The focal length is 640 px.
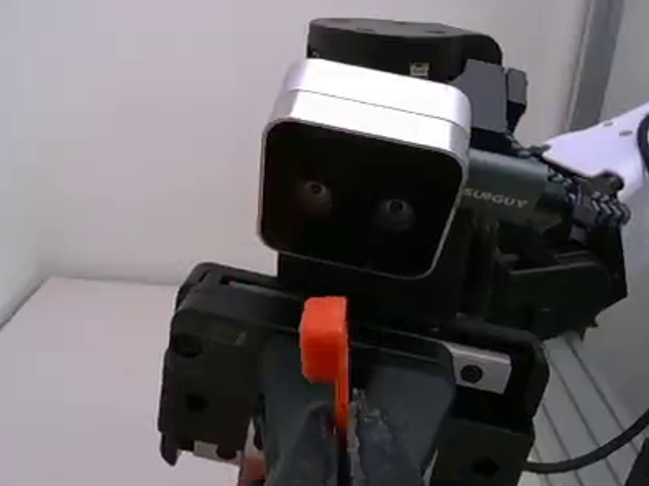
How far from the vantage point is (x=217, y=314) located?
0.553 feet

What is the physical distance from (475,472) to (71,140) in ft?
2.872

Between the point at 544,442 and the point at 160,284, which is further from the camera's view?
the point at 160,284

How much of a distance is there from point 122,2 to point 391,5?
36.3 centimetres

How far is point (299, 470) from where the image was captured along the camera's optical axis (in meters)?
0.071

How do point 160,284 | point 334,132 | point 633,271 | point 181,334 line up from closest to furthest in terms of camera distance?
point 334,132
point 181,334
point 633,271
point 160,284

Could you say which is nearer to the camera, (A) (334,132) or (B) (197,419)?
(A) (334,132)

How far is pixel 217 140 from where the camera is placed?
0.926m

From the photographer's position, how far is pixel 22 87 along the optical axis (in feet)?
2.954

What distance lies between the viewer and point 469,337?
191 millimetres

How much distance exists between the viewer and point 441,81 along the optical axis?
0.722 ft

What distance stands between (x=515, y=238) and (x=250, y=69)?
69.2 centimetres

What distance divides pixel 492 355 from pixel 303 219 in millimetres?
72

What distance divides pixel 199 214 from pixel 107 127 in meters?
0.183

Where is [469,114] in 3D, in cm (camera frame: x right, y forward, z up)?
(3.2, 14.0, 2.9)

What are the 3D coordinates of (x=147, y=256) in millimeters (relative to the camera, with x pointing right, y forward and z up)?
(-276, 1011, -20)

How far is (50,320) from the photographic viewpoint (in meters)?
0.925

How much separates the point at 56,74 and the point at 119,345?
15.22 inches

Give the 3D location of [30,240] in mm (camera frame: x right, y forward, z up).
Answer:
(-447, 986, 5)

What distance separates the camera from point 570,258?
0.870 ft

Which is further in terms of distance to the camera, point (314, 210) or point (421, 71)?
point (421, 71)

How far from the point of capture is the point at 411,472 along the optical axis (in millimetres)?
71

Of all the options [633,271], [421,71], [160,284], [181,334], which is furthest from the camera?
[160,284]
